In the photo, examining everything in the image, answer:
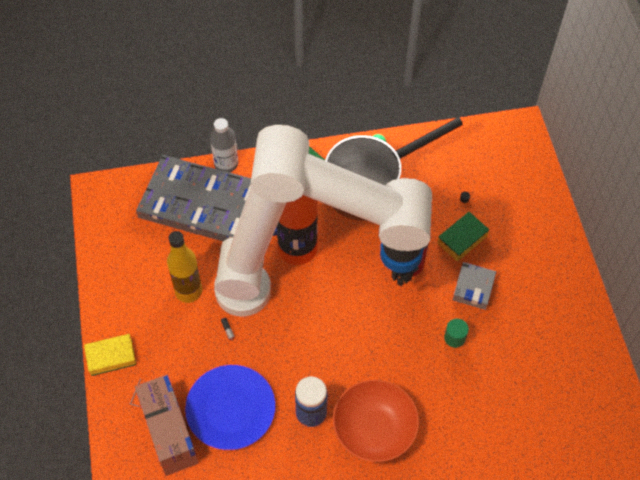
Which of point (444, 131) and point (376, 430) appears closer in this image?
point (376, 430)

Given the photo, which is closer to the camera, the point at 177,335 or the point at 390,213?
the point at 390,213

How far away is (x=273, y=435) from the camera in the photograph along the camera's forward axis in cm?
202.2

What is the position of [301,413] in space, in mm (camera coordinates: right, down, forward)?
(-36, 342, 1976)

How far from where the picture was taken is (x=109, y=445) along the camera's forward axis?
2010mm

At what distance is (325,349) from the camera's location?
211.7cm

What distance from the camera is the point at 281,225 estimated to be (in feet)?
6.873

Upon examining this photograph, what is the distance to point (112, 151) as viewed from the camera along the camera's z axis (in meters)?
3.282

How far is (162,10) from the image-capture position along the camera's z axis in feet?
11.775

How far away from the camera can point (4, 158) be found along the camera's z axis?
10.715 feet

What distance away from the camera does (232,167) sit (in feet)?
7.637

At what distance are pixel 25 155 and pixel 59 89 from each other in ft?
0.927

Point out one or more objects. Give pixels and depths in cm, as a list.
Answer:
- bottle (224, 146): 224.6 cm
- jar (311, 401): 192.7 cm

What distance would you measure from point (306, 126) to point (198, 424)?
1.528 m

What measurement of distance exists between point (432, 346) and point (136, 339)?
0.627 meters

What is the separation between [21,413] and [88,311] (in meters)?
0.828

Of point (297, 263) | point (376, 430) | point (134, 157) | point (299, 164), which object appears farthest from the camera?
point (134, 157)

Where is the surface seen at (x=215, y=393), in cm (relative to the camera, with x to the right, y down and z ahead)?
(-21.5, 31.5, 206.2)
